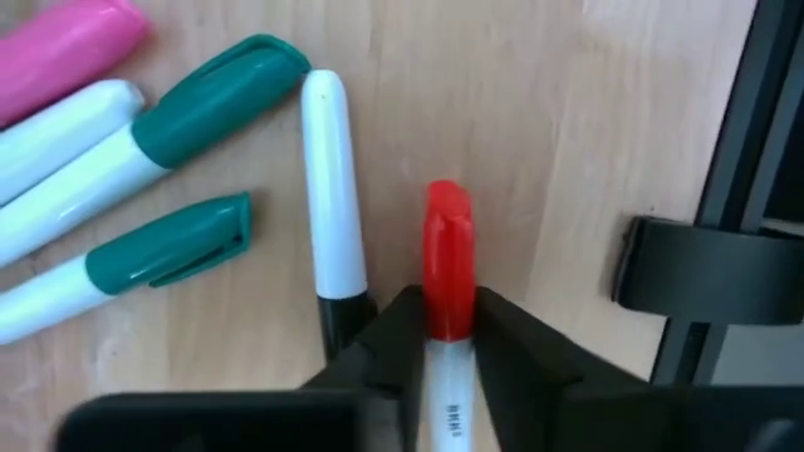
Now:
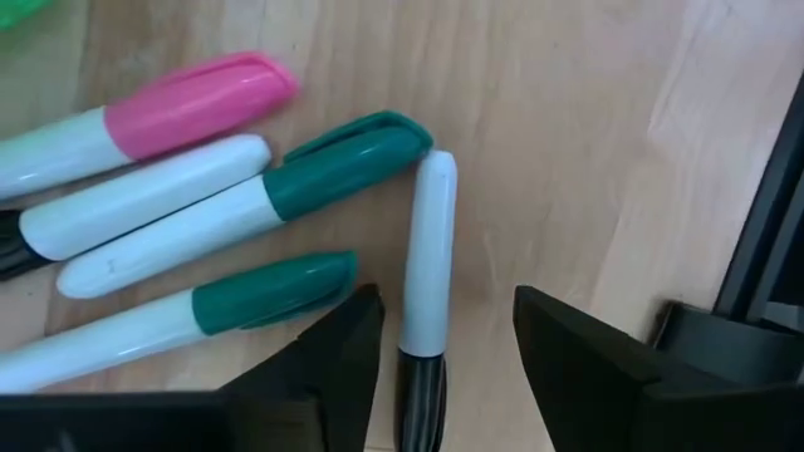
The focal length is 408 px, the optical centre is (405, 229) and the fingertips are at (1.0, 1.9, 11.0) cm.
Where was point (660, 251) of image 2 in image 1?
[615, 164]
